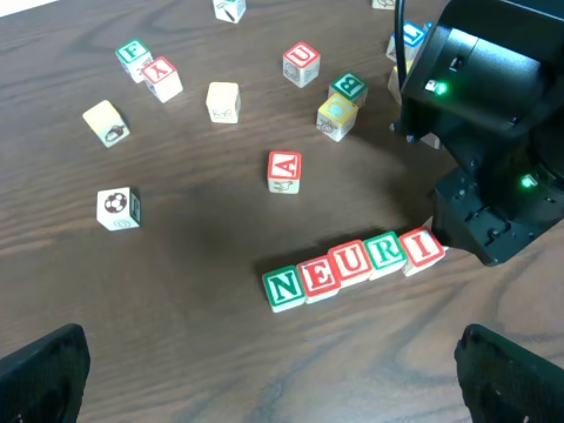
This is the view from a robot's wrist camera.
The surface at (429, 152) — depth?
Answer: 16 in
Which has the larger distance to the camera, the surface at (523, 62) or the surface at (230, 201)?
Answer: the surface at (230, 201)
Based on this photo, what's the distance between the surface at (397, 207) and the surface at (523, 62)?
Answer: 9 in
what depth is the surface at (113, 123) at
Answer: 15 in
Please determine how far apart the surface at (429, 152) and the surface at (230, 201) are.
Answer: 8 in
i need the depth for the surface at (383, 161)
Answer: 16 in
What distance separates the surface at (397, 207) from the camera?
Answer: 15 in
